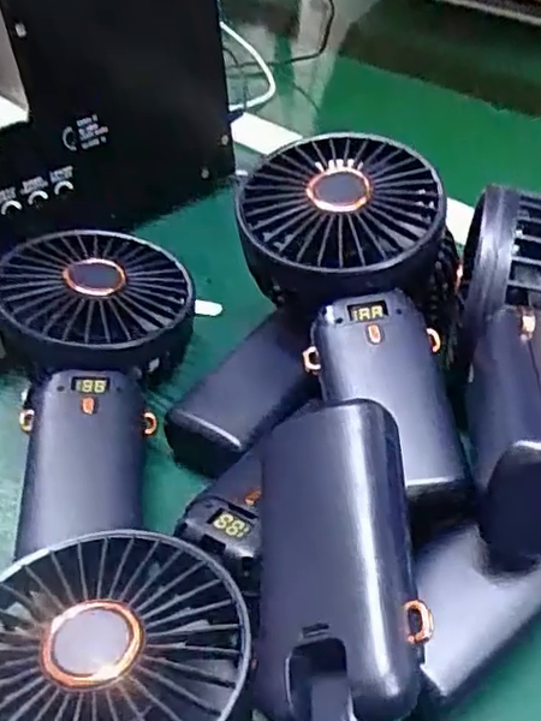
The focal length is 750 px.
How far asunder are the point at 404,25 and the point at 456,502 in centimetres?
121.4

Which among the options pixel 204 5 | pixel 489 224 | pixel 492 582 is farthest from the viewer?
pixel 204 5

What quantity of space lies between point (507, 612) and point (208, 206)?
0.36m

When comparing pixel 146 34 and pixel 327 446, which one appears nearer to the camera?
pixel 327 446

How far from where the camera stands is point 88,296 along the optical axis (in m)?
0.35

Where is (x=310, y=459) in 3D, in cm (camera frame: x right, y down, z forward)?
(1.3, 3.3, 24.1)

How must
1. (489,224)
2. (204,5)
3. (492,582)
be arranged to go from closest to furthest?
1. (492,582)
2. (489,224)
3. (204,5)

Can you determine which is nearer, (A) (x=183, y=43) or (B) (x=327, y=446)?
(B) (x=327, y=446)

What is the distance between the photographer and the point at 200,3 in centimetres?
46.1

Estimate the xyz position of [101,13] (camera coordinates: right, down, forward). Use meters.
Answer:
(-0.094, -0.194, 0.453)

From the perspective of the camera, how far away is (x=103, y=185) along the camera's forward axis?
478mm

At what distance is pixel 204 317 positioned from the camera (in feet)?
1.38

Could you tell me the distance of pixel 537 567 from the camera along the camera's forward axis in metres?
0.23

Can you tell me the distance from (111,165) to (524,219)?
27.0 centimetres

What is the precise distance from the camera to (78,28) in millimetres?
456

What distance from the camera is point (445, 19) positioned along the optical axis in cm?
116.8

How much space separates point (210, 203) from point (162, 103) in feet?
0.22

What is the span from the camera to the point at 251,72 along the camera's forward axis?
2.686ft

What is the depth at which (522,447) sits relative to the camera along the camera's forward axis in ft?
0.68

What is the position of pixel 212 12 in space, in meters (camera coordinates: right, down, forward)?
(-0.033, -0.204, 0.469)

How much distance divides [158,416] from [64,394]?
0.127 ft

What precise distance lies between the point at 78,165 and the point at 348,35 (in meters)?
1.18
